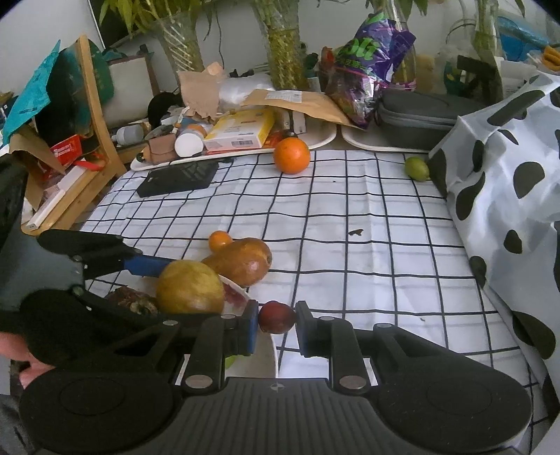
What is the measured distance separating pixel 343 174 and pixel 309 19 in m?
0.763

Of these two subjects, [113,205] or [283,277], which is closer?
[283,277]

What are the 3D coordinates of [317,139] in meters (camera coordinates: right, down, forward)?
(0.069, -0.174, 0.409)

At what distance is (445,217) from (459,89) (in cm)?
32.5

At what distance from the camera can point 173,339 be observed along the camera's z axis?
3.06 inches

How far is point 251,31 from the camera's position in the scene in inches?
29.90

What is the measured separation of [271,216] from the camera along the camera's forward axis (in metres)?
0.312

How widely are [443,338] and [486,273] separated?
87mm

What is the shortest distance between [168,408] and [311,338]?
63 millimetres

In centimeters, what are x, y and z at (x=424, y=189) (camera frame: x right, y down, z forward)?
(19.2, -7.1, 29.6)

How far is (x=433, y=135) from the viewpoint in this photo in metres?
0.294

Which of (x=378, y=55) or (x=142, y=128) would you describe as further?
(x=142, y=128)

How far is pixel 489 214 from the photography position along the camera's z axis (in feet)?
0.675

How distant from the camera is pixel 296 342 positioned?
0.675 ft

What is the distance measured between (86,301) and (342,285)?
20.4cm

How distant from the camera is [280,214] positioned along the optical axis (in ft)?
1.023

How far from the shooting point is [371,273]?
0.234m

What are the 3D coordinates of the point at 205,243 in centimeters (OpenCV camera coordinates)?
(-8.4, 0.0, 30.6)

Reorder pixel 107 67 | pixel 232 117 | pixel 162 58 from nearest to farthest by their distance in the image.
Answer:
pixel 232 117 < pixel 107 67 < pixel 162 58

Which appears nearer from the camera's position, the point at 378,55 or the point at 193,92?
the point at 378,55

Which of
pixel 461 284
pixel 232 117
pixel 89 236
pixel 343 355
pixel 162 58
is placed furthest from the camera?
pixel 162 58

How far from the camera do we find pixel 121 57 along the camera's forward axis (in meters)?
0.707

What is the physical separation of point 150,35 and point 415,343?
1.317 meters
